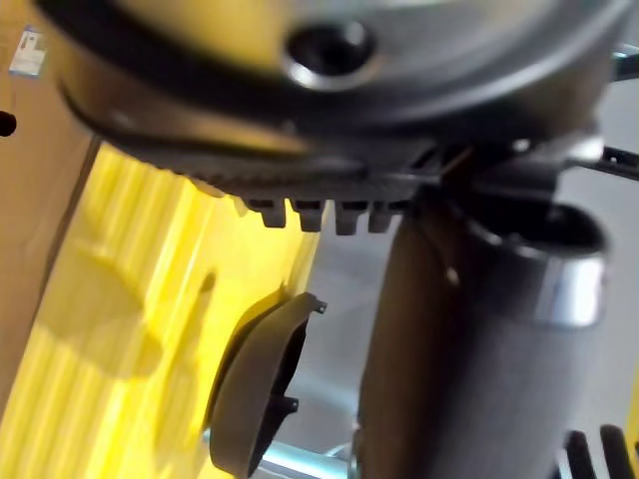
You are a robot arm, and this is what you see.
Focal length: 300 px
the surface at (110, 403) or the surface at (538, 451) in front: The surface at (538, 451).
depth at the surface at (123, 398): 131 millimeters.
distant one of the surface at (89, 288), the surface at (357, 449): The surface at (89, 288).
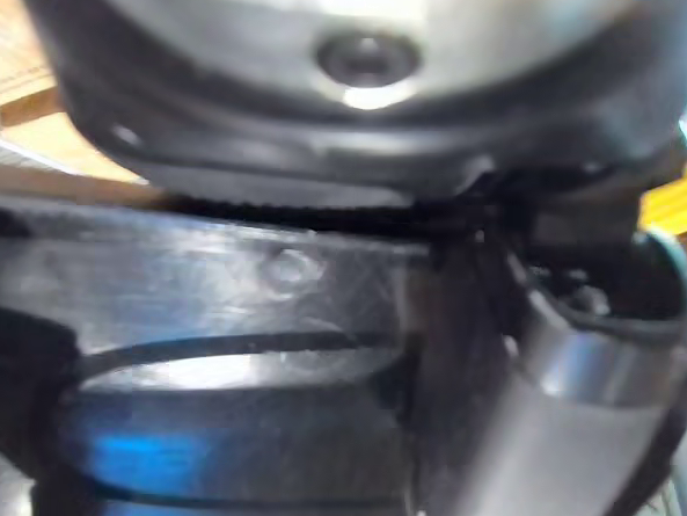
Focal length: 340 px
the surface at (177, 24) or the surface at (117, 284) in front: The surface at (177, 24).
depth at the surface at (480, 302): 61 millimeters.
distant one of the surface at (568, 361), the surface at (163, 488): The surface at (163, 488).
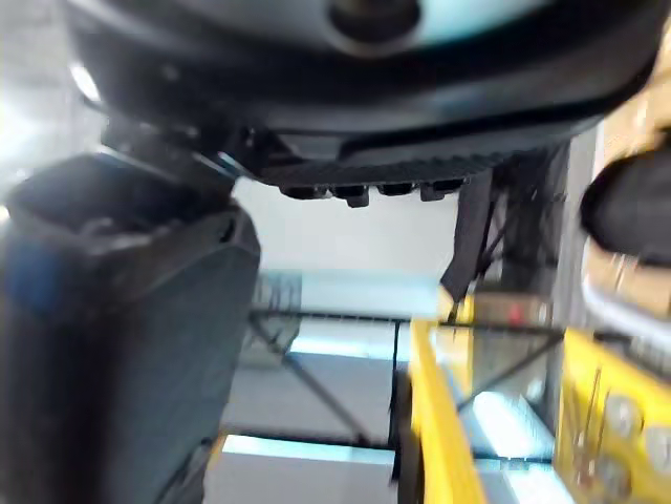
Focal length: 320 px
the surface at (478, 154) or the surface at (605, 223) in front: The surface at (478, 154).
depth at the surface at (591, 424): 859 millimeters.
distant one of the surface at (640, 212), the surface at (252, 291): The surface at (640, 212).
